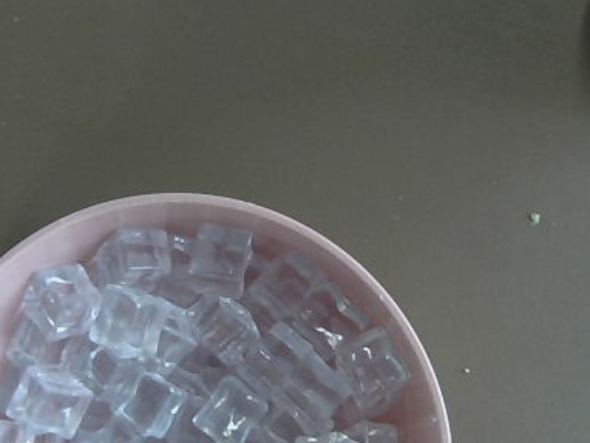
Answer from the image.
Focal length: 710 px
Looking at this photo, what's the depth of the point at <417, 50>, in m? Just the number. 0.363
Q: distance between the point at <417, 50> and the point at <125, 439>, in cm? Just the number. 23.1
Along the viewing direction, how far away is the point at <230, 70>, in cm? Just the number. 36.6
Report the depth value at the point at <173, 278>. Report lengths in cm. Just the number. 29.9
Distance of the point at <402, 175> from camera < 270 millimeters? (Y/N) N.
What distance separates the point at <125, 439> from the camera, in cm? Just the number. 29.5
